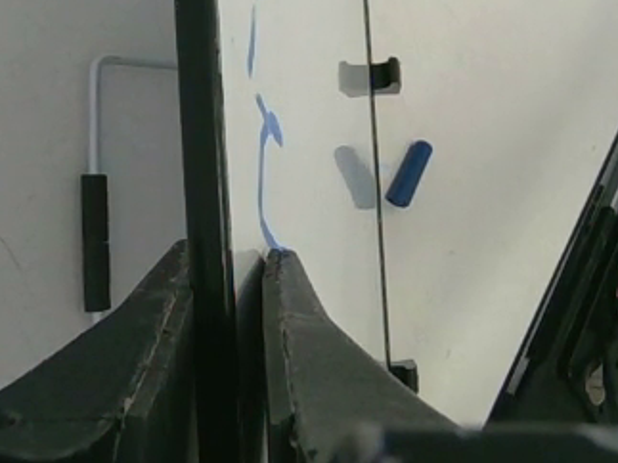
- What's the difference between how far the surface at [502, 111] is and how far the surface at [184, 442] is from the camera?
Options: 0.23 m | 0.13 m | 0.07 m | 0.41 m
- 0.41 m
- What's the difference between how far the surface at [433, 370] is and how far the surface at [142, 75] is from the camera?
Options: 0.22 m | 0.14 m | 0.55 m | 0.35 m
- 0.14 m
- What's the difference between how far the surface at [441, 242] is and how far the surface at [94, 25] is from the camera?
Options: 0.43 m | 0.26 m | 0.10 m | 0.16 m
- 0.16 m
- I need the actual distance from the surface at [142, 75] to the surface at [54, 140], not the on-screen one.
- 0.05 m.
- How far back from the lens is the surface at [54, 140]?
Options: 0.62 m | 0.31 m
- 0.31 m
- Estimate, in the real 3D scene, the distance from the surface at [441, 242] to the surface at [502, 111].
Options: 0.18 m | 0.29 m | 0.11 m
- 0.11 m
